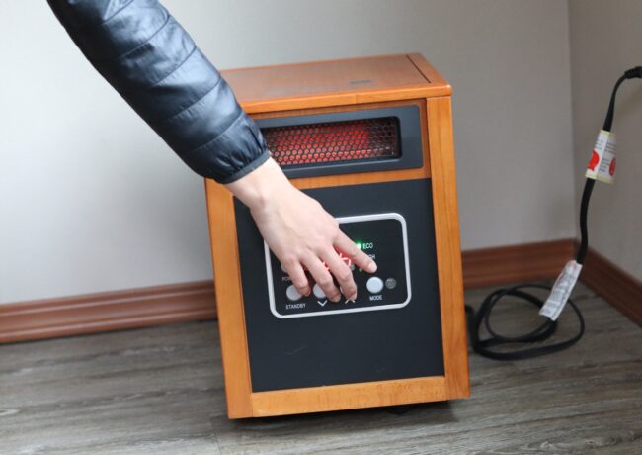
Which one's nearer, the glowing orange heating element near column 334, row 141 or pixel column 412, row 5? The glowing orange heating element near column 334, row 141 sits closer.
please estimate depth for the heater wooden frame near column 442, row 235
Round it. Around 6 ft.
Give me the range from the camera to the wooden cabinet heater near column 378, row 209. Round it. Around 6 ft.
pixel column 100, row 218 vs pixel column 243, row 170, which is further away Pixel column 100, row 218.
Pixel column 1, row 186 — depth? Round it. It's roughly 8 ft from the lens.
